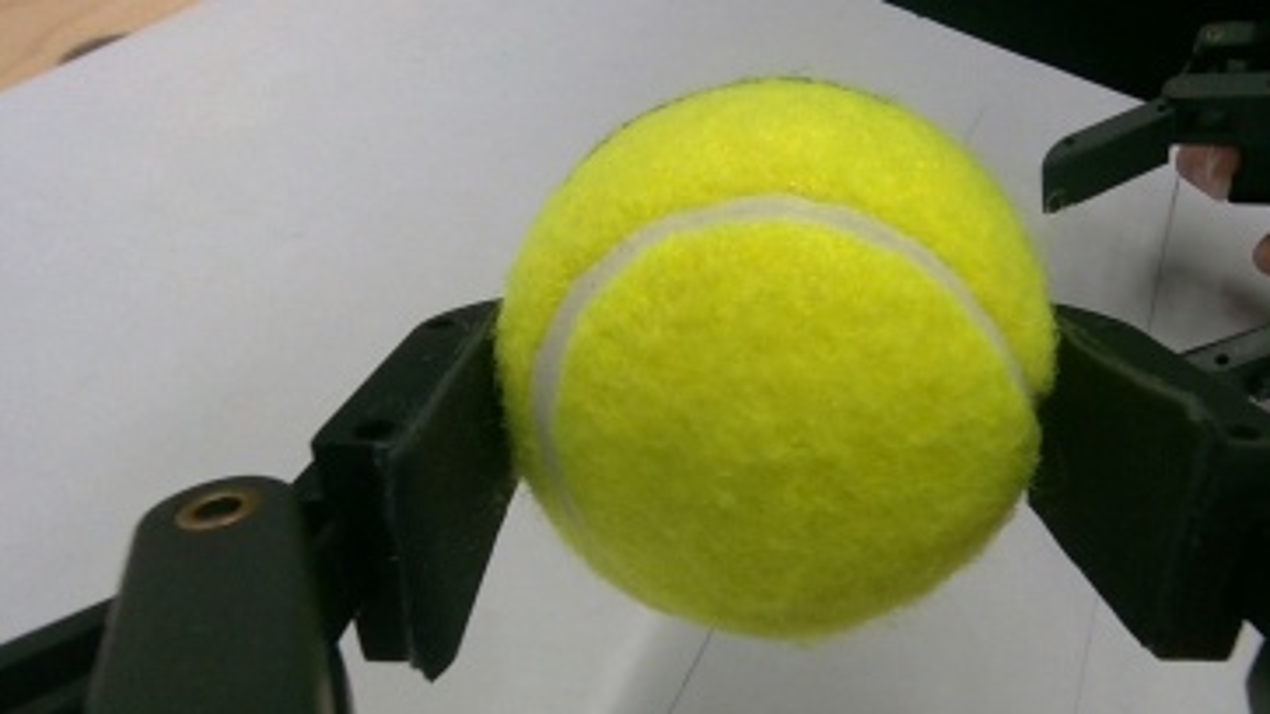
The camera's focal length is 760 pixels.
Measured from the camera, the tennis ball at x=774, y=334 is 7.2 cm away.
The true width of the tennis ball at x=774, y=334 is 5.8 cm.
